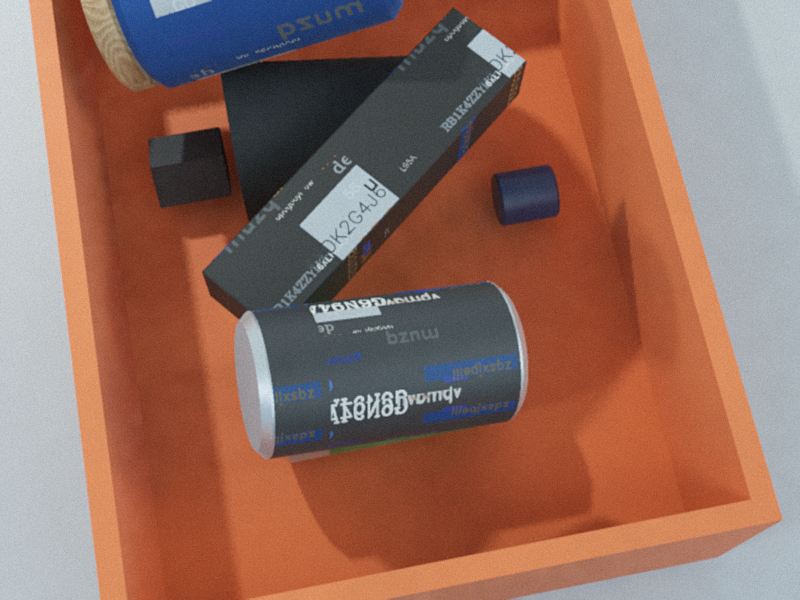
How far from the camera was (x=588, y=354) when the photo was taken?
720mm

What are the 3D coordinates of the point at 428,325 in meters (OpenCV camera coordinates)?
(0.012, 0.011, 0.568)

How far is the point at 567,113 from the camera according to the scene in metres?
0.769

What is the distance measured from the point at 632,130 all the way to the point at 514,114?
0.403 feet

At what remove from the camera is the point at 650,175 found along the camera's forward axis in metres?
0.641

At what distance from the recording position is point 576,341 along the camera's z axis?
0.723 metres

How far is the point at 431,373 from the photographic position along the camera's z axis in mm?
563

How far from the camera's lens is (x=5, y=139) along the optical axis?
763 millimetres

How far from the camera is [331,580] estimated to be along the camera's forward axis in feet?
2.226

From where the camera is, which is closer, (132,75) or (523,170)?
(132,75)

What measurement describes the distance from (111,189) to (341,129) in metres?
0.179

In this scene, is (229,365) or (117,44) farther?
(229,365)

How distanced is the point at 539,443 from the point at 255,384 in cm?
20.8

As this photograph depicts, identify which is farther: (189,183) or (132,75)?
(189,183)

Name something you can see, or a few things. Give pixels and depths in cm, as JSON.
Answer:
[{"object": "box", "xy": [369, 172], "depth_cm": 63.1}, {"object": "can", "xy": [379, 368], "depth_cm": 55.7}]

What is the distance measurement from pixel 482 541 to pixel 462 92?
0.235 metres

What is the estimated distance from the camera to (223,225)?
0.743 m

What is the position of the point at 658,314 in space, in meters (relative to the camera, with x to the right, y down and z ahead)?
(0.134, 0.008, 0.673)
